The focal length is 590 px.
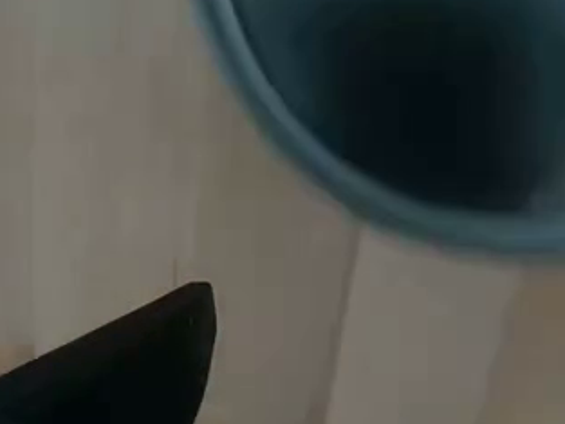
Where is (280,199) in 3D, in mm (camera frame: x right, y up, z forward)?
(0, 4, 166)

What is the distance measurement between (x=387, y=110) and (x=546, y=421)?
112mm

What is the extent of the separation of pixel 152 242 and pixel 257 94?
5.3cm

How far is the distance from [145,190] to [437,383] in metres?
0.105

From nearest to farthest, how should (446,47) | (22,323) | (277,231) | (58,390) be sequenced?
(58,390)
(446,47)
(277,231)
(22,323)

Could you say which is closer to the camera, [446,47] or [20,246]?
[446,47]

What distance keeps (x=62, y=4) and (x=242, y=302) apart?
93 millimetres

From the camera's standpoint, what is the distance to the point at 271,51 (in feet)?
0.503

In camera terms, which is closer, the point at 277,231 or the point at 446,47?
the point at 446,47

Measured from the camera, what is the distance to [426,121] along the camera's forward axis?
0.501 ft

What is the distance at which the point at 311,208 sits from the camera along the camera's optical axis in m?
0.165

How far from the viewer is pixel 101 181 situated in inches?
6.75

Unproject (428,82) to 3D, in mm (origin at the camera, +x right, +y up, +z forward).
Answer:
(38, 34, 149)

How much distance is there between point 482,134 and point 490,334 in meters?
0.061

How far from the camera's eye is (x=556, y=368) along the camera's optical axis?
6.68 inches

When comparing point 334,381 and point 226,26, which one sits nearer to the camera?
point 226,26

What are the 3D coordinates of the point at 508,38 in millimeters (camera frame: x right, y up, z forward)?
(58, 45, 143)

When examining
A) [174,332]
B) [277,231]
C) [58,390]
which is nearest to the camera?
[58,390]

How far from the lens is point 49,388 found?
0.068 metres

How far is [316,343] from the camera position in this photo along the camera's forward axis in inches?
7.02

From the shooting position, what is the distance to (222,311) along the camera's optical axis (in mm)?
179

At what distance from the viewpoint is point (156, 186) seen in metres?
0.170
